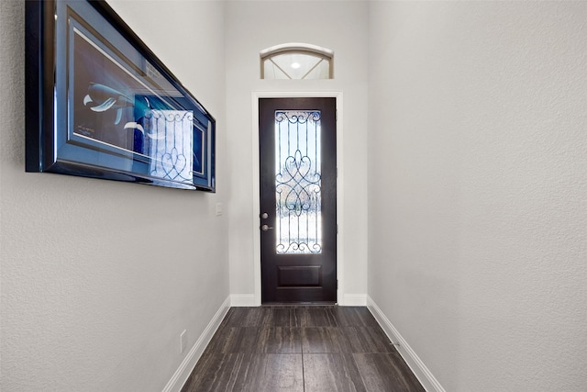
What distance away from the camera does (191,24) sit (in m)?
1.96

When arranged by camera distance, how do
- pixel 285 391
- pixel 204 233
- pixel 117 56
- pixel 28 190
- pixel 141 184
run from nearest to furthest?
pixel 28 190 < pixel 117 56 < pixel 141 184 < pixel 285 391 < pixel 204 233

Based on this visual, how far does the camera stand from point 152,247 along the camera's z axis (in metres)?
1.37

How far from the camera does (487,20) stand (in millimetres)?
1131

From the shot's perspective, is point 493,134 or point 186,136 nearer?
point 493,134

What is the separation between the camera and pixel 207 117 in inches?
84.1

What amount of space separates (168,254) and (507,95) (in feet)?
5.47

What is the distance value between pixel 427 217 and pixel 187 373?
1.74 m

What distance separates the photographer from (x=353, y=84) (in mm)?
2998

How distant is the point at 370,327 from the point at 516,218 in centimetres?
184

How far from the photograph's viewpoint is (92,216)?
3.14 feet

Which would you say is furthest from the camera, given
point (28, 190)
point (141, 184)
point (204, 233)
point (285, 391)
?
point (204, 233)

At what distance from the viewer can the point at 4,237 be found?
2.20 ft

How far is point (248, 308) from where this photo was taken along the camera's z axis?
2939 mm

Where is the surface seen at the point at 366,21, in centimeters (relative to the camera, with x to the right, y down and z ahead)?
(76, -183, 301)

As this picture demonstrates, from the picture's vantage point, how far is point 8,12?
69 centimetres

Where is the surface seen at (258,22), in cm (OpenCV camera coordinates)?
(-37, -181, 300)

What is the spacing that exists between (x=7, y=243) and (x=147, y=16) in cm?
116

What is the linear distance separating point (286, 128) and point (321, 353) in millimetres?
2098

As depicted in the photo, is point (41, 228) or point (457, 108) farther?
point (457, 108)

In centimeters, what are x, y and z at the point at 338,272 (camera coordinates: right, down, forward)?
(48, 80, 303)

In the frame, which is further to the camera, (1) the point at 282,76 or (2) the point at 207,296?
(1) the point at 282,76

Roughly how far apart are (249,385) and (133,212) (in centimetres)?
125
